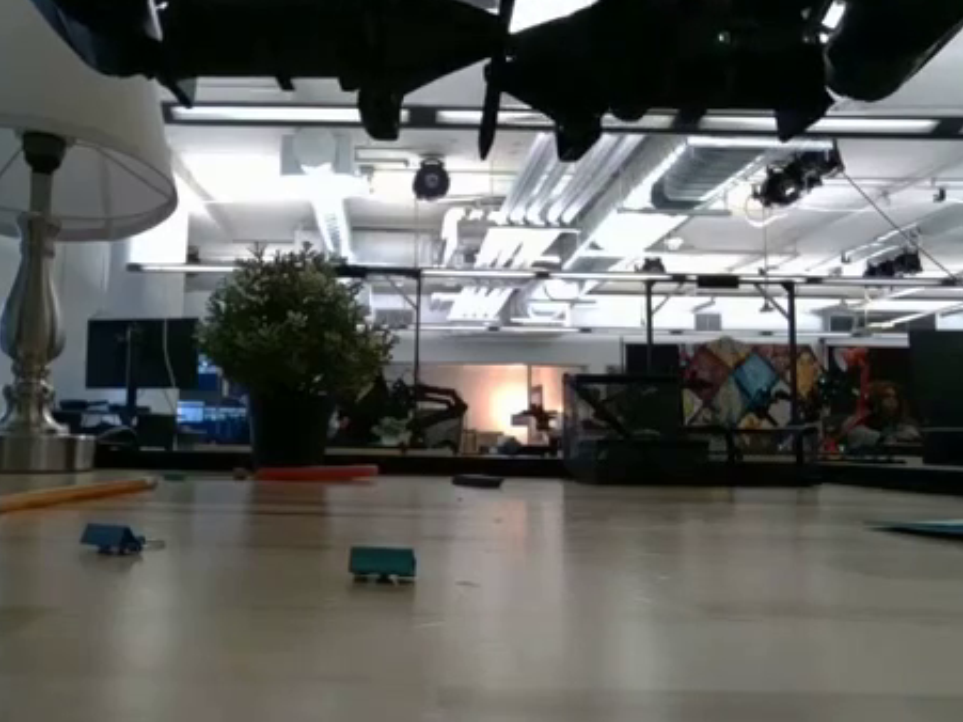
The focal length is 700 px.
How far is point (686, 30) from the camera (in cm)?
35.8
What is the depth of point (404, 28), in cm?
42.1
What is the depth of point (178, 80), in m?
0.438
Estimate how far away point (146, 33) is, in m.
0.441
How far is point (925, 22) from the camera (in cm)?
39.8
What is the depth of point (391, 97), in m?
0.520
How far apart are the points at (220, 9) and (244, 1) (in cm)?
1.5
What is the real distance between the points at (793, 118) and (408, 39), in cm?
25.9
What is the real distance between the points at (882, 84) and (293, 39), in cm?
37.2
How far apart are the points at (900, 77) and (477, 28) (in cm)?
26.9
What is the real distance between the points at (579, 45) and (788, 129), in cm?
16.4
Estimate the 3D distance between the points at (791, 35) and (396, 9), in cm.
24.6
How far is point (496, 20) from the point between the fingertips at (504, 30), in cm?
0.9
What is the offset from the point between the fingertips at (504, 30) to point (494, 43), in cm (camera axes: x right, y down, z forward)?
-0.6, 0.8, 0.1
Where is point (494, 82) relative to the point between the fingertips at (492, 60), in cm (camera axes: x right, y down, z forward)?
0.3, 0.8, 1.2
